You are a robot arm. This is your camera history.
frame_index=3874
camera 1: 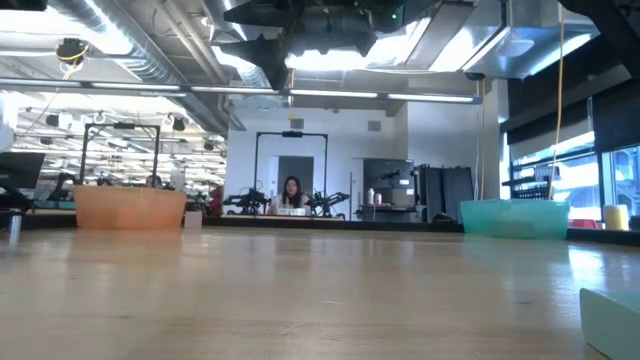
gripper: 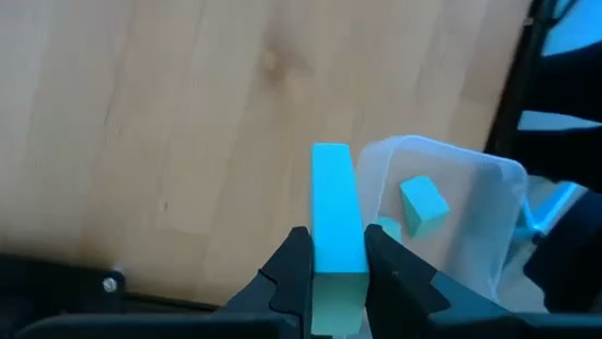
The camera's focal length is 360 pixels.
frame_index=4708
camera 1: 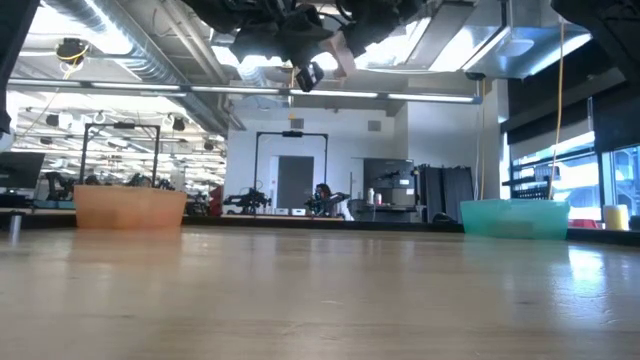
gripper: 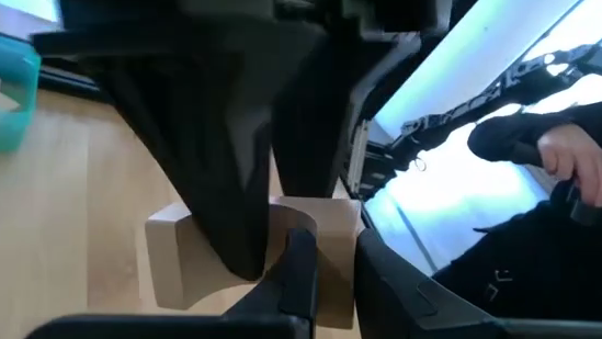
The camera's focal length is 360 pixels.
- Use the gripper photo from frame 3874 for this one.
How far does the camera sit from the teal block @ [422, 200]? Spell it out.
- Thirty-two centimetres
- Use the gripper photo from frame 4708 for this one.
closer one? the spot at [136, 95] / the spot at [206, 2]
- The spot at [206, 2]
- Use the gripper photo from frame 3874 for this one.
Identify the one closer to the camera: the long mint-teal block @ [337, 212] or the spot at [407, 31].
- The long mint-teal block @ [337, 212]
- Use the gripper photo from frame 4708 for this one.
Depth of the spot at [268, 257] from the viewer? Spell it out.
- Twelve centimetres
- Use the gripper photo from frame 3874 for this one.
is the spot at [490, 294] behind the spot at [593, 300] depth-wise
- No
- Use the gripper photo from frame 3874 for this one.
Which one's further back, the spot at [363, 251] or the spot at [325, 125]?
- The spot at [325, 125]
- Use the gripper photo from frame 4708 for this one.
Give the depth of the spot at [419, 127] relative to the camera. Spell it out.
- Ninety-two centimetres
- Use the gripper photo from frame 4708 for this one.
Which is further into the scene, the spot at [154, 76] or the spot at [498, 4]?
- The spot at [498, 4]
